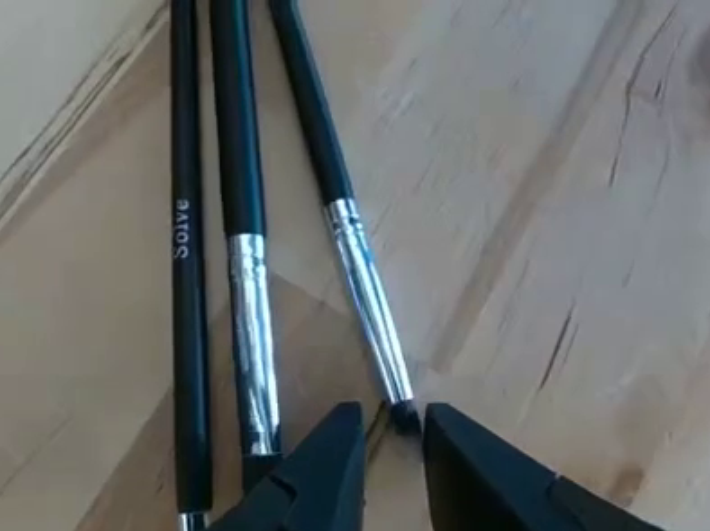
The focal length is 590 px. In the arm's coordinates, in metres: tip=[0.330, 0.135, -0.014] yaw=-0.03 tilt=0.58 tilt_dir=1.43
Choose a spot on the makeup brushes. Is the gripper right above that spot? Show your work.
Makeup brushes: pixel (240, 234)
Spot straight below the gripper: (402, 422)
Error right in the image ~ -0.031 m
Error up in the image ~ 0.033 m
Image right, in the arm's axes = (cos(yaw), sin(yaw)) = (cos(-0.03), sin(-0.03)) = (1.000, -0.030)
Image up, in the arm's axes = (-sin(yaw), cos(yaw)) = (0.030, 1.000)
Move = error right * image right + error up * image up = -0.031 * (1.000, -0.030) + 0.033 * (0.030, 1.000) = (-0.030, 0.034) m
Target = tip + move = (0.330, 0.135) + (-0.030, 0.034) = (0.300, 0.169) m
Length of the move = sqrt((-0.030)**2 + 0.034**2) = 0.045 m
Lined up (within 0.02 m)? 0.045 >= 0.02, so no
